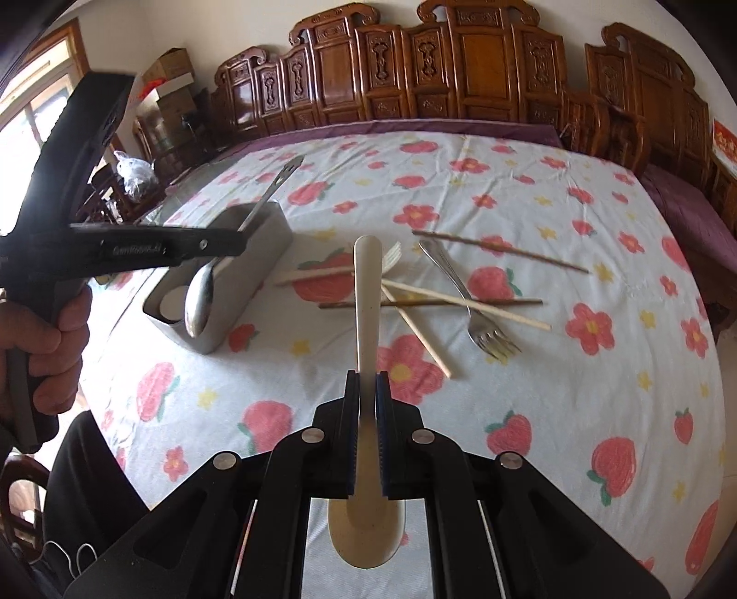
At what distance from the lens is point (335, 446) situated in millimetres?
79

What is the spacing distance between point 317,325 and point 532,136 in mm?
1022

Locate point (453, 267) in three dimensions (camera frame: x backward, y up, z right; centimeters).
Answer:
(-27.8, 4.4, 8.8)

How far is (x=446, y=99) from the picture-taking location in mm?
934

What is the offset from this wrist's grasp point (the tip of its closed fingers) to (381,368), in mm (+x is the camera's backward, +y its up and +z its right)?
(-95, -10, 11)

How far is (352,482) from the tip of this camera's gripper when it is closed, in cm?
6.1

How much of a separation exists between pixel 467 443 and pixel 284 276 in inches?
10.19

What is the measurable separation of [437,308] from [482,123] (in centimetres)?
103.2

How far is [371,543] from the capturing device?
3.60 inches

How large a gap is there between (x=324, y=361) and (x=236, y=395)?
9.0 centimetres

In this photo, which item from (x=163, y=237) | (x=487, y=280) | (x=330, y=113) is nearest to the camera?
(x=163, y=237)

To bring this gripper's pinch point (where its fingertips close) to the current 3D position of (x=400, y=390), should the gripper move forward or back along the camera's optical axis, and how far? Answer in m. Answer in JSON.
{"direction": "forward", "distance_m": 0.081}

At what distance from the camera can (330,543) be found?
5.69 inches

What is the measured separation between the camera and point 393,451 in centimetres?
7.6

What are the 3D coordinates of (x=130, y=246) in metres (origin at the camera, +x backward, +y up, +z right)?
(-0.087, 0.027, -0.101)

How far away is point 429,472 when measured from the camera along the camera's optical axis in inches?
2.67

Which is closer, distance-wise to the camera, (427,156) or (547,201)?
(547,201)

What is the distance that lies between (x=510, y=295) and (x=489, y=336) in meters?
0.05

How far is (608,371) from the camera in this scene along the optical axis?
0.17 m

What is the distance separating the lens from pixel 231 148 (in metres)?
1.47

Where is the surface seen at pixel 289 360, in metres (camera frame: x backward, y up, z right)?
(-0.247, -0.045, -0.070)

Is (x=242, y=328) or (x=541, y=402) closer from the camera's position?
(x=541, y=402)

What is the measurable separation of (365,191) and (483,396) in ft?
1.13

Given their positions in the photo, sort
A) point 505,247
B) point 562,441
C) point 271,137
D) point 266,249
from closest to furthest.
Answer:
point 562,441, point 505,247, point 266,249, point 271,137

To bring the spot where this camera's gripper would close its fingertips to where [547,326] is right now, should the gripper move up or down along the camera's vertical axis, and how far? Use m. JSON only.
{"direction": "up", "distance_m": 0.023}

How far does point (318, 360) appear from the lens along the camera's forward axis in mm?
242

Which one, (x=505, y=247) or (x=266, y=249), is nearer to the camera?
(x=505, y=247)
